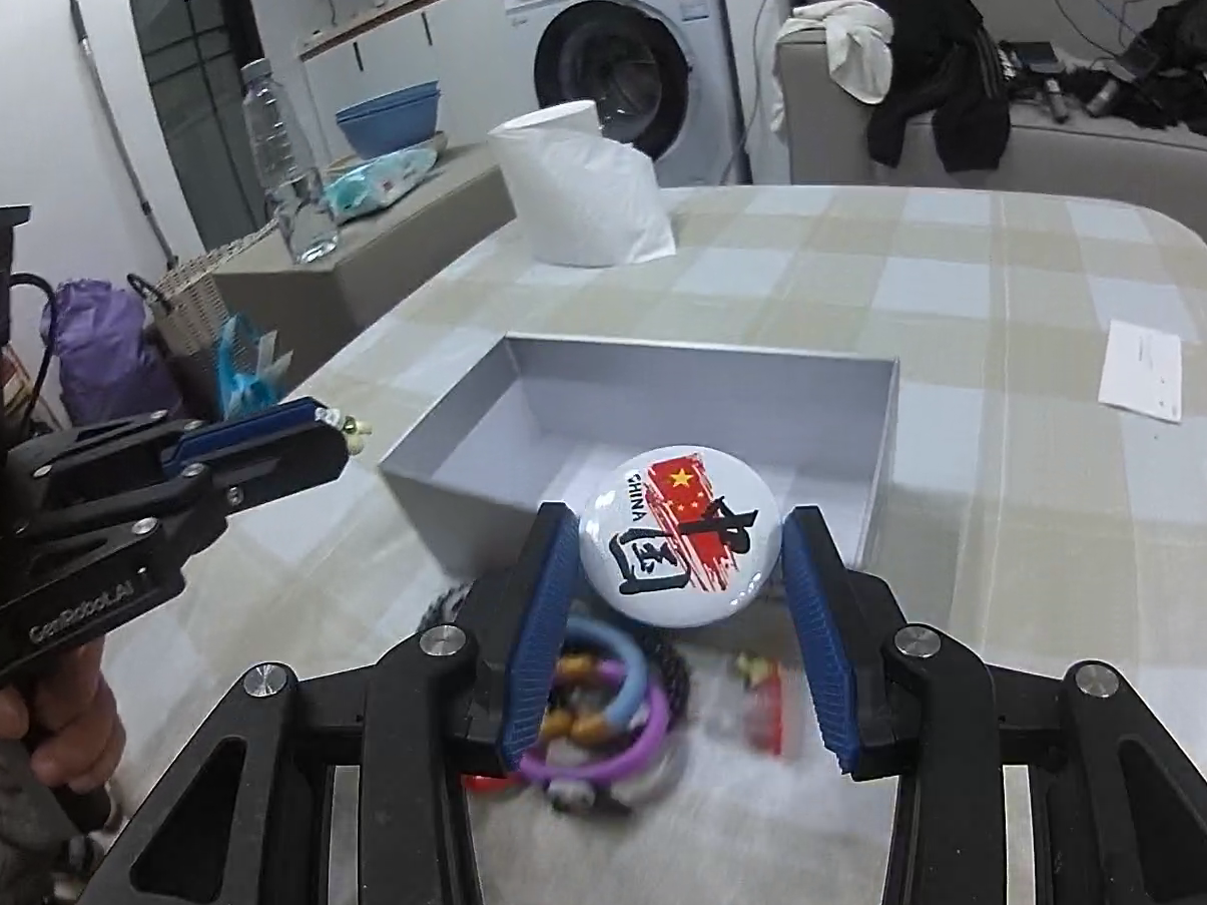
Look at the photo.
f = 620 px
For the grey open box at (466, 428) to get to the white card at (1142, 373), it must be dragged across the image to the right.
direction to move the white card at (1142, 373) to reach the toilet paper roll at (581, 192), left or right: left
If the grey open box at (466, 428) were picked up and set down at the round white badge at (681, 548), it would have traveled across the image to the right.
